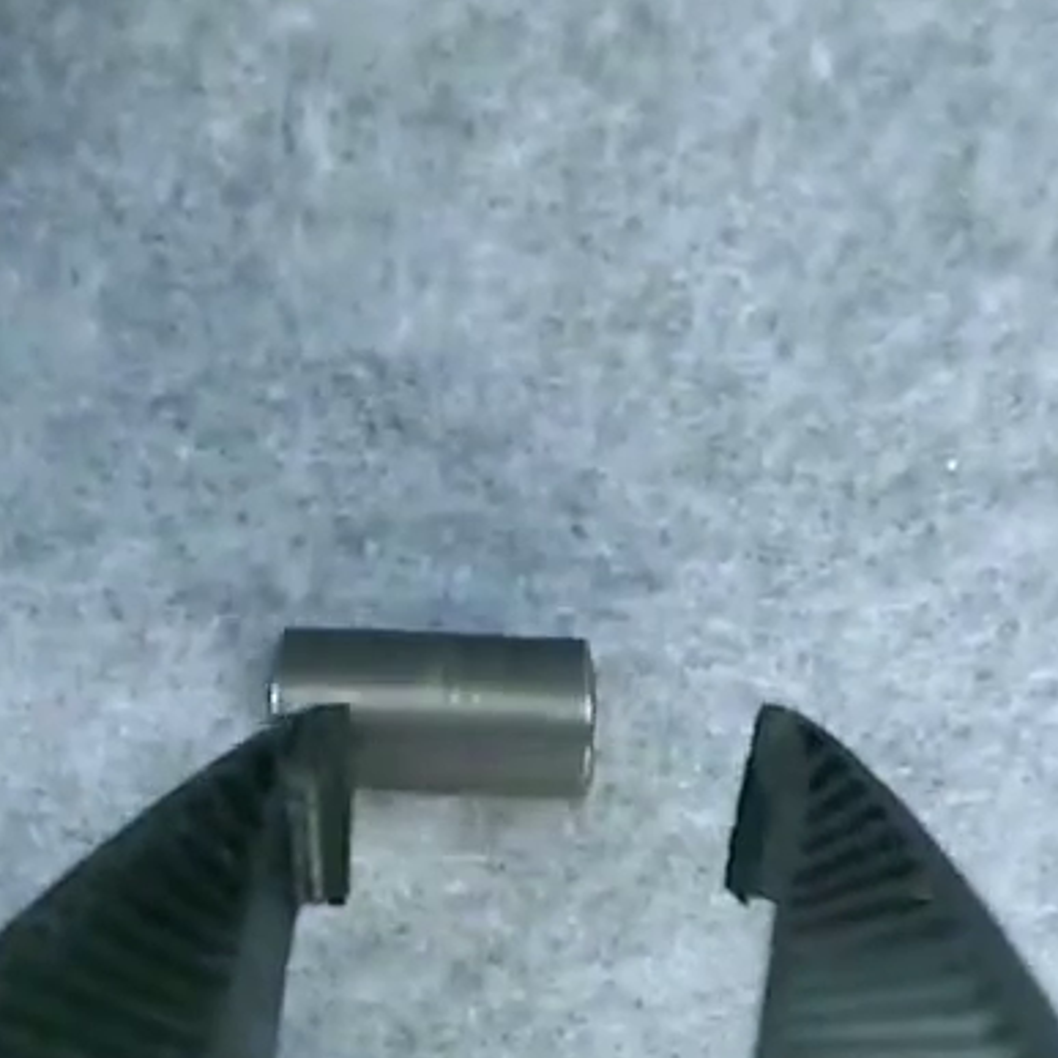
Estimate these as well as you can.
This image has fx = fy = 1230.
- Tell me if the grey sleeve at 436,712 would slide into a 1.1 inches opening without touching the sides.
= yes
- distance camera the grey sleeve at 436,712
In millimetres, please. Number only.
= 133
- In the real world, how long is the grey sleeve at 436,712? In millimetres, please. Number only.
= 36
